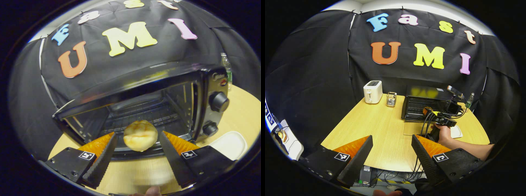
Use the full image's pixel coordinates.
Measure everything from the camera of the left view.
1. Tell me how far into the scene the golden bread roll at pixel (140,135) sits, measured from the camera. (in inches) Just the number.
6.5
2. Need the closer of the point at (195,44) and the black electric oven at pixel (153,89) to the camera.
black electric oven at pixel (153,89)
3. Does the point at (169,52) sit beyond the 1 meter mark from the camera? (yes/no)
No
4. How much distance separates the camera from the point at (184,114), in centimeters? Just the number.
17.0
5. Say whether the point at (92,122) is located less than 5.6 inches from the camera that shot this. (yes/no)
No
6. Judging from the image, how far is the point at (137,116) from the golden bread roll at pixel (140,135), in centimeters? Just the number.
15.1
